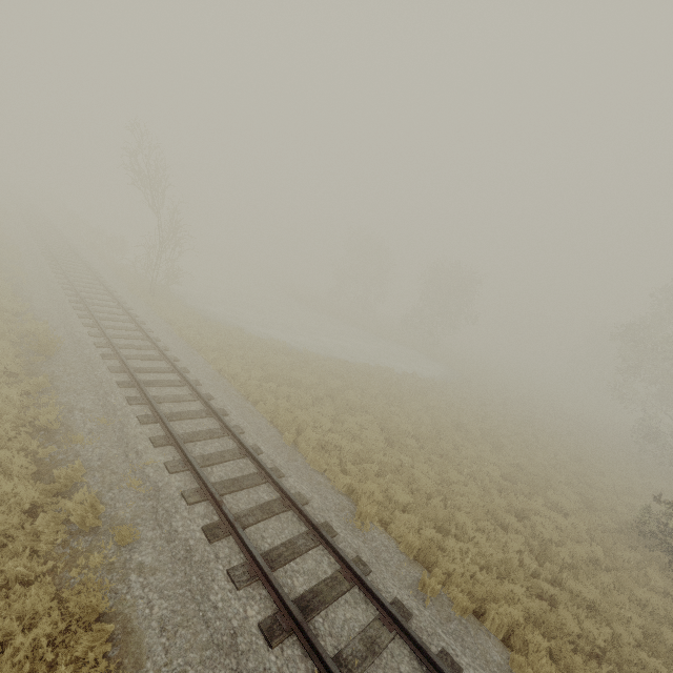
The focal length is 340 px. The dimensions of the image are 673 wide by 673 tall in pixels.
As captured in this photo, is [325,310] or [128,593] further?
[325,310]

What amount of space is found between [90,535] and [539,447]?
72.6ft

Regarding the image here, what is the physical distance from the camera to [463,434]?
1702 centimetres

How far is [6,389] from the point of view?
8.34 meters

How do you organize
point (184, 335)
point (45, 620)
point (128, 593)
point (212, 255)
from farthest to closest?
1. point (212, 255)
2. point (184, 335)
3. point (128, 593)
4. point (45, 620)

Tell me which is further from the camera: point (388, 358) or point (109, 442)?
point (388, 358)

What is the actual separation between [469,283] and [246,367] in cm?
3294

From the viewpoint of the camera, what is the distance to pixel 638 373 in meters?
27.8

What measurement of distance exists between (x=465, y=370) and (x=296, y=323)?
19.8 meters

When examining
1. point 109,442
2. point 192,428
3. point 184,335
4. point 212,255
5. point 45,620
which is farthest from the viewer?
point 212,255

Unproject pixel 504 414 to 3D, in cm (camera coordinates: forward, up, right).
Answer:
(2359, -549, 1176)

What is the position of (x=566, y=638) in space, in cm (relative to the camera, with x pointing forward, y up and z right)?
(706, -634, 482)

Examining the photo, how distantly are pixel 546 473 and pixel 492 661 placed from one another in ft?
40.1

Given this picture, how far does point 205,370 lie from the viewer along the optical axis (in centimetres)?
1337

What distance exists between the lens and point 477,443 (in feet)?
55.9

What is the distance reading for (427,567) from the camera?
26.9ft

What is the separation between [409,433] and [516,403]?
62.7 feet

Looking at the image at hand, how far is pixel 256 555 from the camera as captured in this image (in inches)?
233

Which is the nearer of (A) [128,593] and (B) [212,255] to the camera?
(A) [128,593]

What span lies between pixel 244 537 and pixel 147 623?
1.76 metres

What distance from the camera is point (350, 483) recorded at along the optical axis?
31.0 feet
